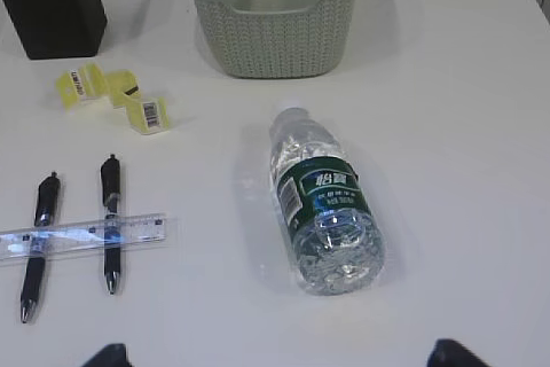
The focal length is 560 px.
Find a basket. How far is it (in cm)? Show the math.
Location: (273, 25)
Edges: (203, 32), (347, 32)
Apparent size = 347 - 203 = 144 px
Real size ≈ 13.5 cm
Distance from the camera = focal length × real size / apparent size = 560 × 13.5 / 144 = 52.5 cm
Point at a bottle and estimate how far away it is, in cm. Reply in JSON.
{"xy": [325, 205], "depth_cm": 36.9}
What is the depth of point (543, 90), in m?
0.52
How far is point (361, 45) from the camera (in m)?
0.58
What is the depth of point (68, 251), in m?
0.43
